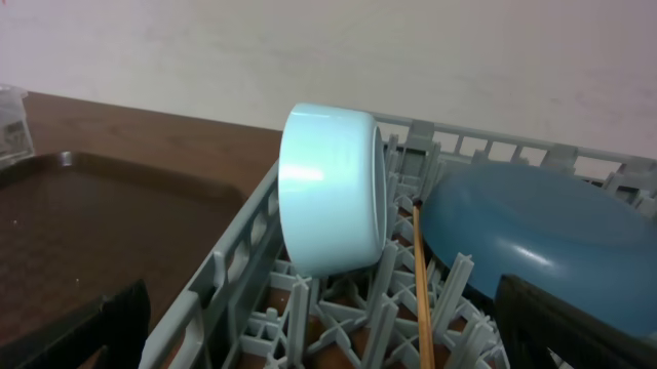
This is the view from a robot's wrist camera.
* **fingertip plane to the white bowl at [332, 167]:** 9.3 centimeters
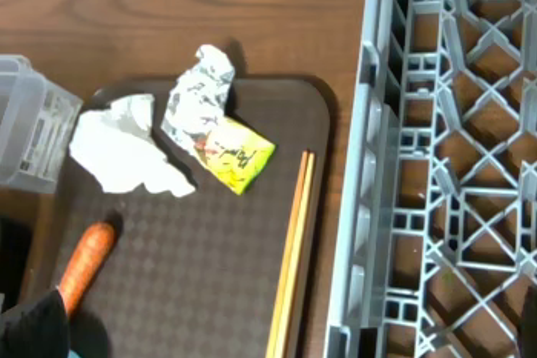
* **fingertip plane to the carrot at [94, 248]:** 32.1 centimeters
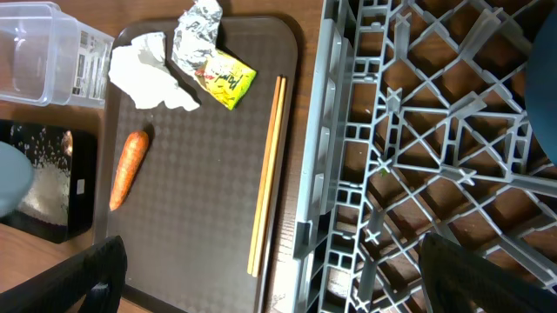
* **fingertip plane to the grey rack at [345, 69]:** 20.3 centimeters
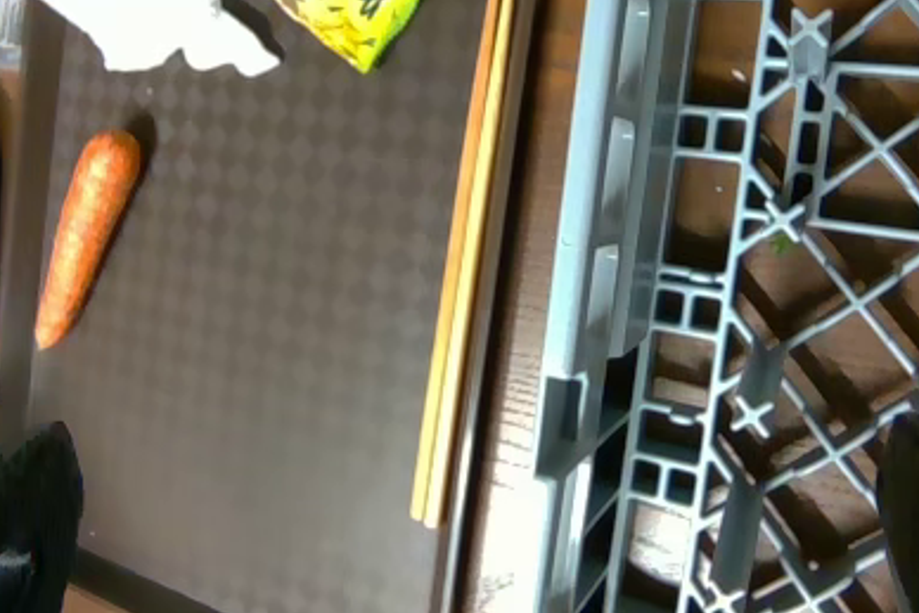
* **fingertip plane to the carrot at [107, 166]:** 28.8 centimeters
